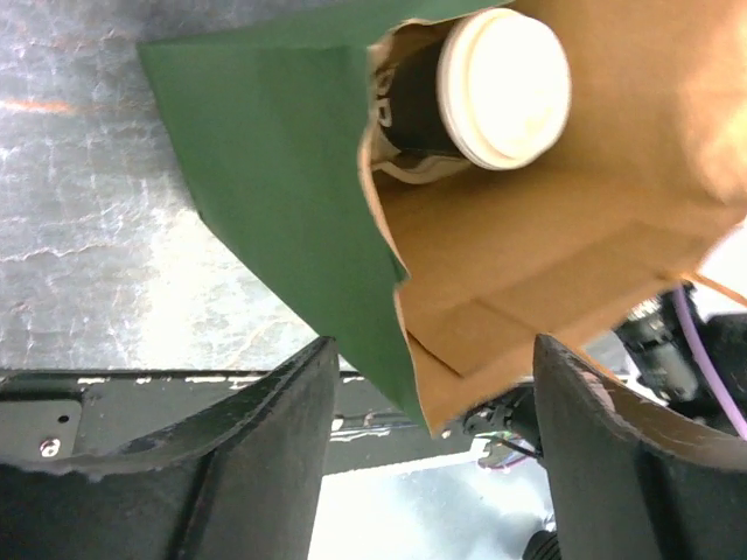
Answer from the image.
Input: Operator question: is the coffee lid to the gripper's left in this view?
Output: no
Input: How far is it, along the gripper's heading, from the fingertips to the coffee lid (cm)? Leave out the unit.
Output: 11
